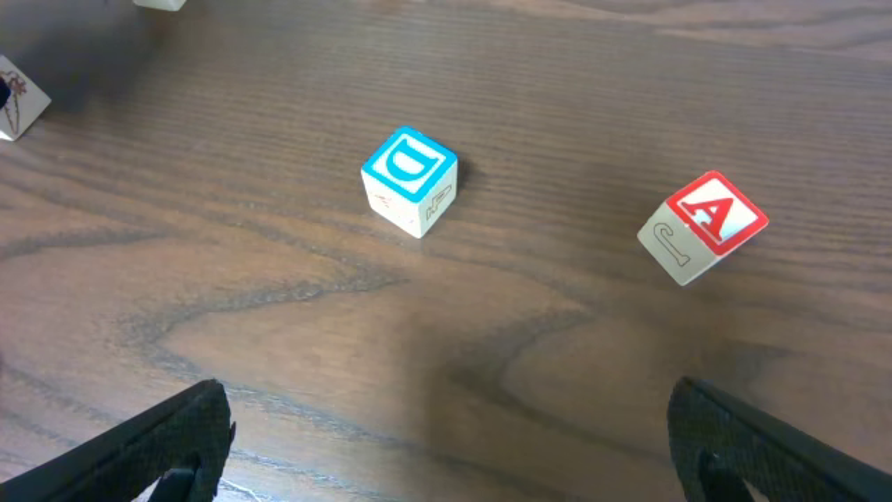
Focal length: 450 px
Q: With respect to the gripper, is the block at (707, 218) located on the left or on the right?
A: right
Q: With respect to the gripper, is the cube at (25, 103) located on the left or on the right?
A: left
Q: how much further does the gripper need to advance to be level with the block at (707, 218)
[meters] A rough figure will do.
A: 0.09 meters
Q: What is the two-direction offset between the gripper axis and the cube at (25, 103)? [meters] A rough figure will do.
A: left 0.21 meters; up 0.04 meters
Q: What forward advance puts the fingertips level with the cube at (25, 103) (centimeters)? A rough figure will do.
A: 16 centimeters
